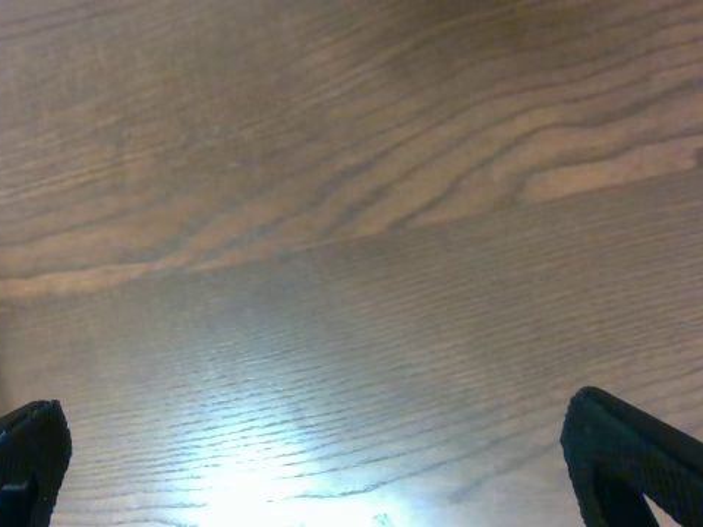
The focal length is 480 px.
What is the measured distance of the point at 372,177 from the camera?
31.3cm

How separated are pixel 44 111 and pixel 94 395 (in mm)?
210

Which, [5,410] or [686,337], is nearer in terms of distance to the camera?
[686,337]

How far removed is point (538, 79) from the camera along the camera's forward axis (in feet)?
1.01

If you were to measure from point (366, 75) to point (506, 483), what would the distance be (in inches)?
10.91

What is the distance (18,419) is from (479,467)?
29.4 centimetres

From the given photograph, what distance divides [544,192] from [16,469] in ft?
1.00

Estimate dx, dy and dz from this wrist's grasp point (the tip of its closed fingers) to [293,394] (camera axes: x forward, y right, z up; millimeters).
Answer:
(224, -29, -54)

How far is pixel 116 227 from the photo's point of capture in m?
0.32

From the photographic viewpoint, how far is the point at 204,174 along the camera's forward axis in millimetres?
318

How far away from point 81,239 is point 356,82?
0.22m

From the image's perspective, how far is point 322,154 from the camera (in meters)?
0.31

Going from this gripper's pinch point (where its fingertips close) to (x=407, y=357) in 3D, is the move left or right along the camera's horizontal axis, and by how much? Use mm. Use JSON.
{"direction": "right", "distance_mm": 46}

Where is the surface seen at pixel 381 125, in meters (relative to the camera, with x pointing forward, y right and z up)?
(0.312, 0.019, 0.090)

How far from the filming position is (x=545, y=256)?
12.17 inches

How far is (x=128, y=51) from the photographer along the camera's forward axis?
1.045 ft

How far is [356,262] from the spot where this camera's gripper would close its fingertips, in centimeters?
22.3

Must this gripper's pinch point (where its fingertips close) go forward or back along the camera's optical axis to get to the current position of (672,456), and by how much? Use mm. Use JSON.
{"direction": "back", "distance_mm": 25}

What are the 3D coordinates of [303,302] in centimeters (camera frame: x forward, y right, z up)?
(31.6, -3.2, -2.6)

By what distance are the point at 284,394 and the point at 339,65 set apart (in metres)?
0.22

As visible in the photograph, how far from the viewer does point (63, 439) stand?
0.267ft

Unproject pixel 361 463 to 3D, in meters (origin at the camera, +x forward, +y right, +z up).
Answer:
(0.317, 0.006, -0.132)

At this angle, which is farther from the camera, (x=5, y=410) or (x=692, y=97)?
(x=5, y=410)

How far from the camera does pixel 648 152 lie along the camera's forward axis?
0.30 m
